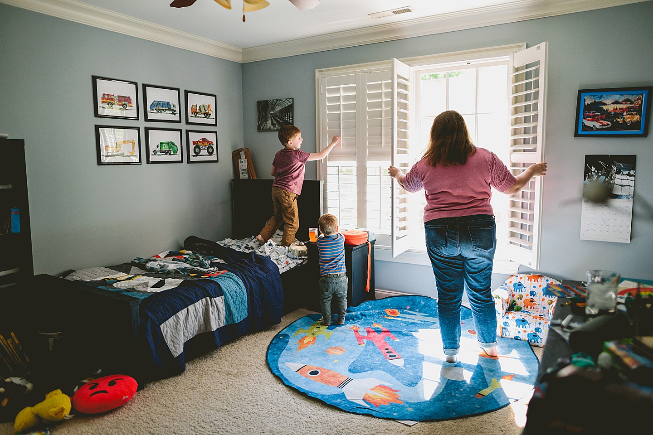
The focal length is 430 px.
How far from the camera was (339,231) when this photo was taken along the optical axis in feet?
13.2

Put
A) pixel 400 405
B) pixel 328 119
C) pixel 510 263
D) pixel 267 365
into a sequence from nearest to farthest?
pixel 400 405 < pixel 267 365 < pixel 510 263 < pixel 328 119

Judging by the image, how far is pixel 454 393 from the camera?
7.91 feet

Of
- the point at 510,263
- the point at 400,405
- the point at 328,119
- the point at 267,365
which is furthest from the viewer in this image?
the point at 328,119

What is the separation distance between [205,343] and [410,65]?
112 inches

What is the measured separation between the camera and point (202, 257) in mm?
3699

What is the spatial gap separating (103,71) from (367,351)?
9.95ft

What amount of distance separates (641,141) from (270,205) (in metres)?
3.15

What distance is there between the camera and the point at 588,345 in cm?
117

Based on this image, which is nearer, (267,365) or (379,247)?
(267,365)

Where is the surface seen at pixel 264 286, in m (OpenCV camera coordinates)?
(-0.48, 0.54, 3.34)

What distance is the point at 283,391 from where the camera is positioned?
250 centimetres

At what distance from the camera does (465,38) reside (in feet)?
11.6

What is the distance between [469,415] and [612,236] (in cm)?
183

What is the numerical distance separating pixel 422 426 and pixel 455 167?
4.66ft

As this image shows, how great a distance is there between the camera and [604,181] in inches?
122

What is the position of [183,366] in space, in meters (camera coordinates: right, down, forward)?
(-0.91, 0.95, 2.72)

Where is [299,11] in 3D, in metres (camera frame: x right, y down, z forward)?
(-0.21, -1.64, 3.40)

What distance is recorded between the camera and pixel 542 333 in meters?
3.01

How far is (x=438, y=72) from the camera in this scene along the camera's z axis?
375cm

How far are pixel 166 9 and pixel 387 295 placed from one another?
3.08 m

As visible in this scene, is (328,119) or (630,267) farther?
(328,119)

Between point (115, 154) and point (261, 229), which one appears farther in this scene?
point (261, 229)
